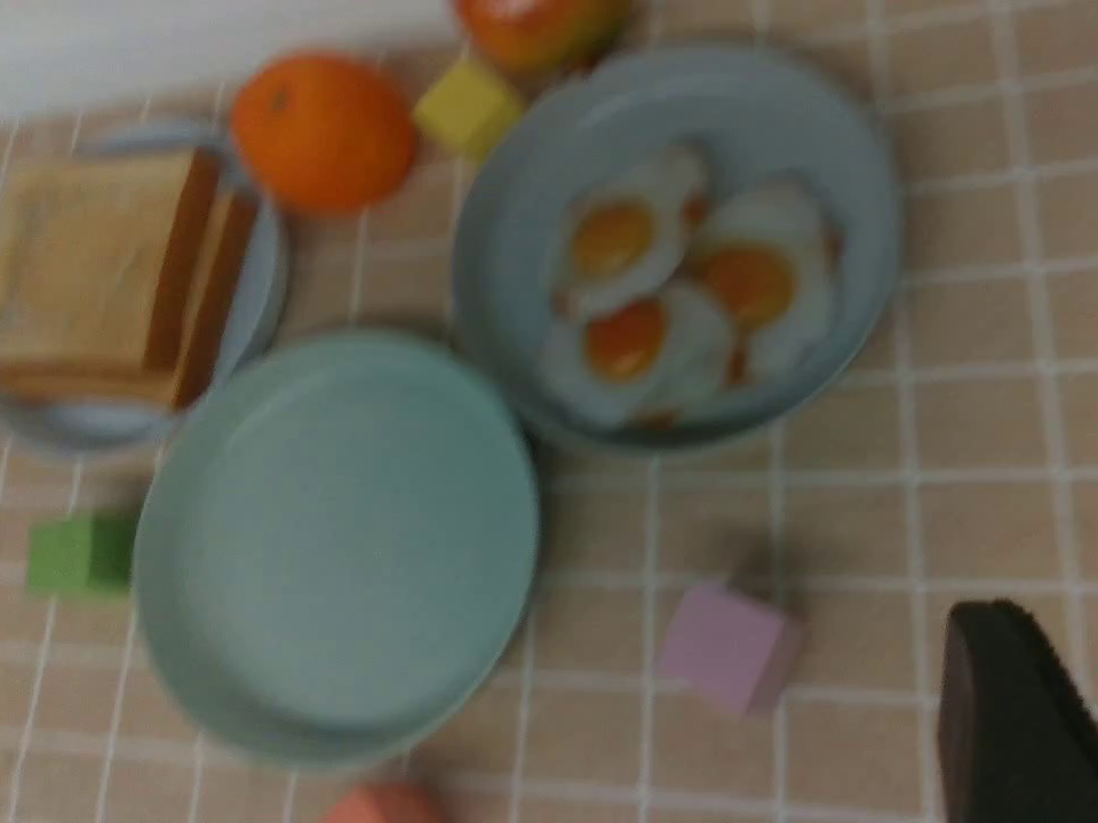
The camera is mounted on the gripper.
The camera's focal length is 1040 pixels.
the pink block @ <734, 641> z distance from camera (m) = 0.335
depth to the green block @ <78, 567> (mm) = 438
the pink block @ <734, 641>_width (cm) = 4.2
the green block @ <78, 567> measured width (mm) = 46
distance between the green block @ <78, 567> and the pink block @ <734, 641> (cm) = 29.1
